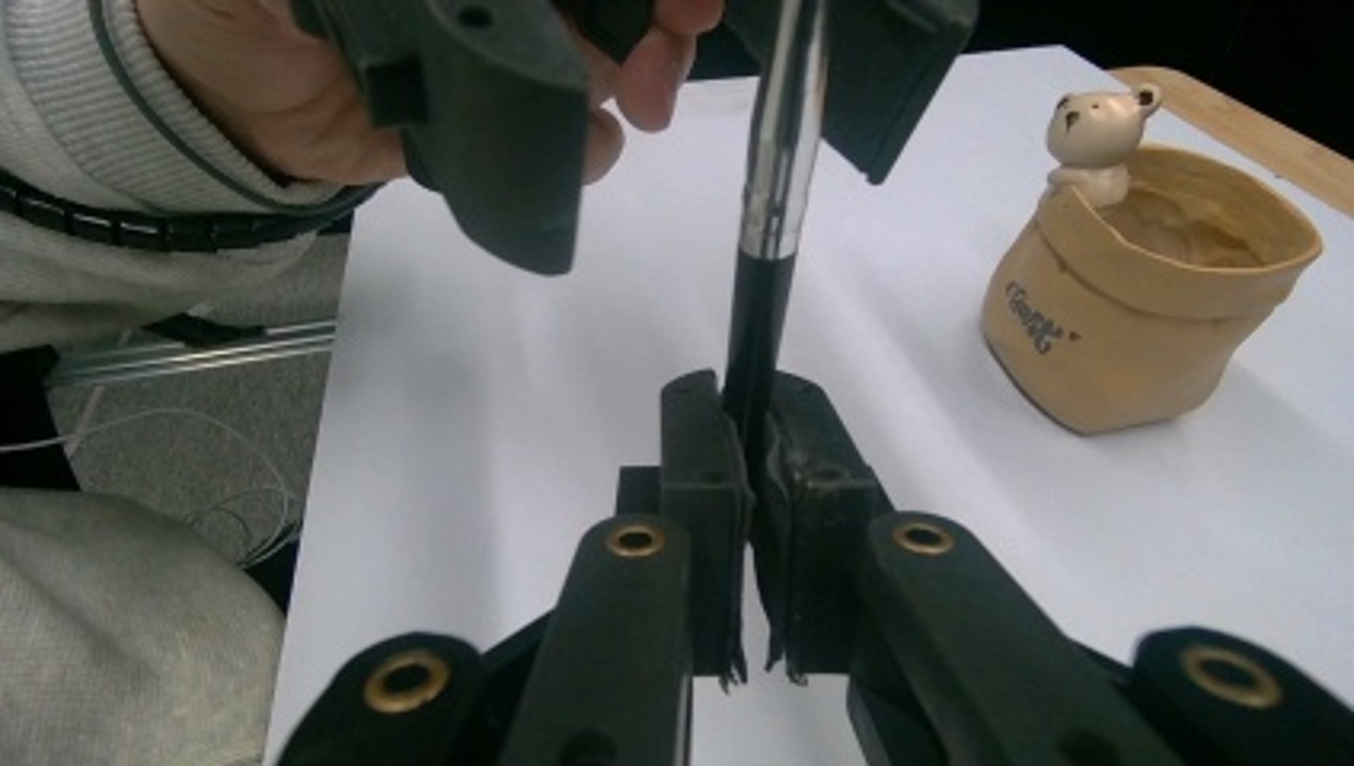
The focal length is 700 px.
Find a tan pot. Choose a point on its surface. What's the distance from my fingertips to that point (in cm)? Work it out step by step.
Where the fingertips would meet: at (730, 423), depth ≈ 11.2 cm
Tan pot: at (1141, 282), depth ≈ 20.6 cm
Ahead = object depth − fingertip depth = 20.6 − 11.2 = 9.4 cm
Right of the fingertips ≈ 13.1 cm
Down from the fingertips ≈ -3.7 cm
Straight-line distance = √(ahead² + right² + down²) = √(9.4² + 13.1² + (-3.7)²) = 16.5 cm
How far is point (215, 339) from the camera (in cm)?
128.5
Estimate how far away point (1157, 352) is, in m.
0.220
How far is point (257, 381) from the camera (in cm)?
123.1
